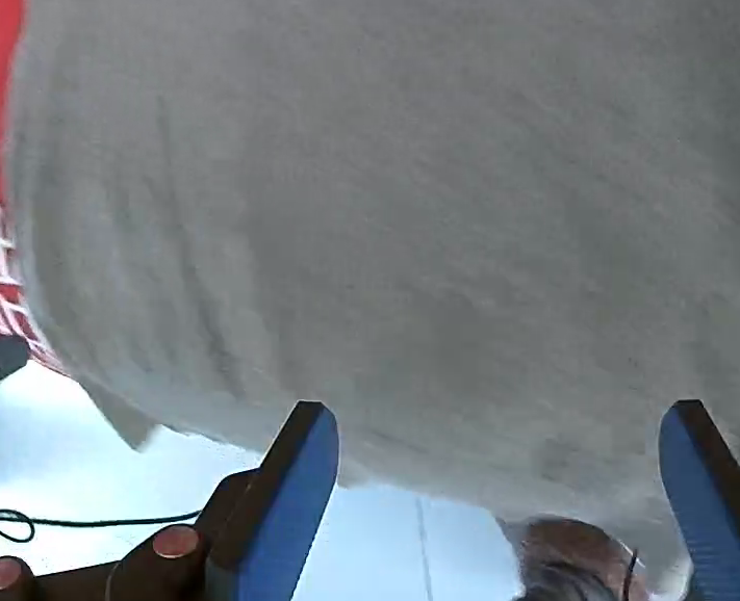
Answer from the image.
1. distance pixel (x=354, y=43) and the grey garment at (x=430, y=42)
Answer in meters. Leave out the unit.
0.025
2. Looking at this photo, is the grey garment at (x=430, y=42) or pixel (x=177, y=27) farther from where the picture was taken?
pixel (x=177, y=27)
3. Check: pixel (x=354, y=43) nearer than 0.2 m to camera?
Yep
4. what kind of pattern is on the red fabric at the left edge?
it has white crisscrossing lines on red, like a check.
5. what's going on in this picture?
a gripper with two blue-padded fingers is open in front of a big piece of grey fabric, with a pale floor, a dark cord and a bit of red checked cloth also in view.
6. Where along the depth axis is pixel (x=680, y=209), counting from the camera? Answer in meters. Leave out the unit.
0.127
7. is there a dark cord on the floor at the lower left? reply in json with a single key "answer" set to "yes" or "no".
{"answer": "yes"}
